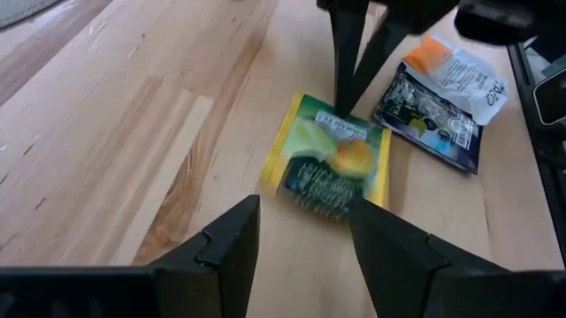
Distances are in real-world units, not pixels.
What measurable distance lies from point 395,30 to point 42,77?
0.607ft

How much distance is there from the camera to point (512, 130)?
0.215m

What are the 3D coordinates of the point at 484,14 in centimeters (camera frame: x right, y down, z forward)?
(11.5, -8.5, 16.4)

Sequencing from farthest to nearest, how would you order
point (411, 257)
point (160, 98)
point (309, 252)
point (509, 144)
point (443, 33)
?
point (443, 33) → point (509, 144) → point (160, 98) → point (309, 252) → point (411, 257)

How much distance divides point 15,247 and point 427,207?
19.4 cm

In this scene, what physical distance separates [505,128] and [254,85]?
191mm

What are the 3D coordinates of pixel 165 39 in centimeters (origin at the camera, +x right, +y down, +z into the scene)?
(-7.4, -7.6, 17.7)

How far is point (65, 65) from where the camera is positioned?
0.498ft

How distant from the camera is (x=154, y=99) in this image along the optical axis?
155 mm

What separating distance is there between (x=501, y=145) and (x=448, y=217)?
3.39 inches

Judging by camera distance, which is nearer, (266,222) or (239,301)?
(239,301)

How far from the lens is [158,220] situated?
0.416 ft

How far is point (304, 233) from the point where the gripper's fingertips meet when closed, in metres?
0.034

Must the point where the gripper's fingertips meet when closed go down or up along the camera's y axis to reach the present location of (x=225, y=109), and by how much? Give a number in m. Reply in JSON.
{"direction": "up", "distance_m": 0.048}

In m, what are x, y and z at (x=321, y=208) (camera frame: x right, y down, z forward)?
(0.018, 0.024, 0.145)

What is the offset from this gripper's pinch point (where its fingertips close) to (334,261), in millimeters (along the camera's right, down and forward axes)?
(14, 29, 27)

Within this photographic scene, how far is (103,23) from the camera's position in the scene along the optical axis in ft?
0.562

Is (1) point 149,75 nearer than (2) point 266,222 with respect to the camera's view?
No

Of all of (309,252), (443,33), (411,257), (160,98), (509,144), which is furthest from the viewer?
(443,33)

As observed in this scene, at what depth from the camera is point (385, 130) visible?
181 mm

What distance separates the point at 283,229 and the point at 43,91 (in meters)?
0.138

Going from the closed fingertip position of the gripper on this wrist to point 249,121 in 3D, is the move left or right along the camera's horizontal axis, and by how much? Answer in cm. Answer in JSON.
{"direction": "left", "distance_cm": 3.0}

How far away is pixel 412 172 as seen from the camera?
173 millimetres

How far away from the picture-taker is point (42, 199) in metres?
0.120

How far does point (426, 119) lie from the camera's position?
0.625ft

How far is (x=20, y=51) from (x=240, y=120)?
0.120m

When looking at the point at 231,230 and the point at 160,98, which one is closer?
the point at 231,230
